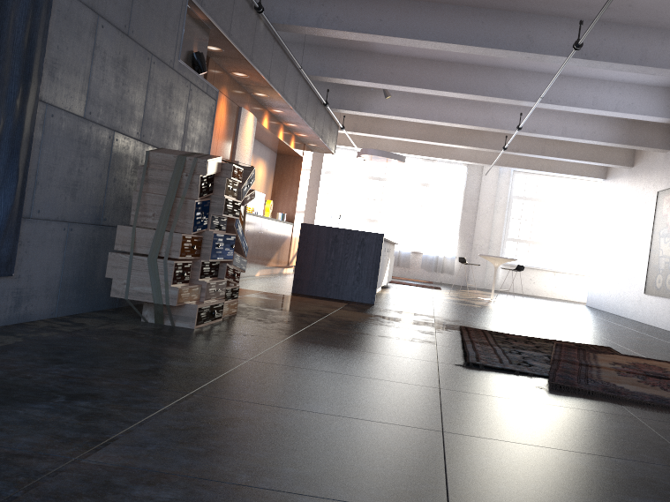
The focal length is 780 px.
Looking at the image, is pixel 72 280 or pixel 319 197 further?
pixel 319 197

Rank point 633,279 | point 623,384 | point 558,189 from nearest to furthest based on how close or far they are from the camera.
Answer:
point 623,384 < point 633,279 < point 558,189

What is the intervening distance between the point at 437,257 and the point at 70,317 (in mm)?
19188

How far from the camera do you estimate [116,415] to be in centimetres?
291

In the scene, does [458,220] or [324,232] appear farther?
[458,220]

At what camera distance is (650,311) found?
15090 millimetres

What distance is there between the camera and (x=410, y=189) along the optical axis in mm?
24184

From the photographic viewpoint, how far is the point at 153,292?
539cm

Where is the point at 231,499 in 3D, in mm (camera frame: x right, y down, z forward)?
(-278, 675, 2150)

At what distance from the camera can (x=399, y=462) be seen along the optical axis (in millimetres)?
2733

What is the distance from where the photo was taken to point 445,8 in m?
9.88

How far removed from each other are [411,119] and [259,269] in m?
4.60

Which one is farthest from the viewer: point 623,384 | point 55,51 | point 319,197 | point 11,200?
point 319,197

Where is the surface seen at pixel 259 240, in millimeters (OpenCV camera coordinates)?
(-1263, -181, 13322)

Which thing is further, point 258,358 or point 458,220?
point 458,220

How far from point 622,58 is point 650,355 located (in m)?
3.78

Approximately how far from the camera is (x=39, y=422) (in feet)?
8.83

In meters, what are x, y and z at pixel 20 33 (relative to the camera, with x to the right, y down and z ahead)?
(-1.69, -1.18, 4.30)

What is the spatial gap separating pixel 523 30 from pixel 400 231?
14.4 meters

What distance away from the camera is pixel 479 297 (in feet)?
55.4

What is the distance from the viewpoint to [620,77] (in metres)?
12.1

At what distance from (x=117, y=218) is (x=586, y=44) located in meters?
6.47

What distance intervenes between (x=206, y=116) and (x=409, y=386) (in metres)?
4.43
